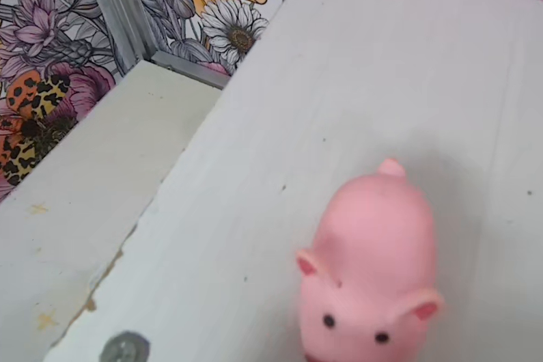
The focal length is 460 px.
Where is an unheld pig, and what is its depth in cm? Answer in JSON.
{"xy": [373, 275], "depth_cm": 9.8}
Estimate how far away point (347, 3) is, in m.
0.198
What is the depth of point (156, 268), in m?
0.129
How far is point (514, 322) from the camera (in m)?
0.118
